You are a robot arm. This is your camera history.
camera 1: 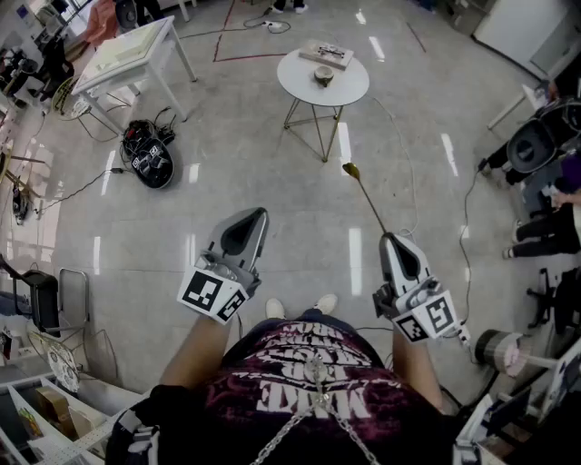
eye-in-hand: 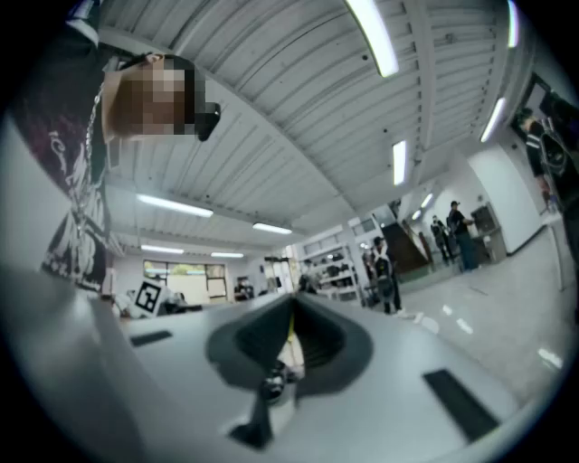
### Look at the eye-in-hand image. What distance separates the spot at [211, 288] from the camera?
~17.4 feet

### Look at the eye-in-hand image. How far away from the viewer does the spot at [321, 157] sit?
~6.8 feet

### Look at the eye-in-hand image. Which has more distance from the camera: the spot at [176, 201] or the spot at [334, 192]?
the spot at [334, 192]

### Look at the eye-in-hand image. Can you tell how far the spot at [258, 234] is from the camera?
~14.9 feet

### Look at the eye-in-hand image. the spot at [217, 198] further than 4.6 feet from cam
yes

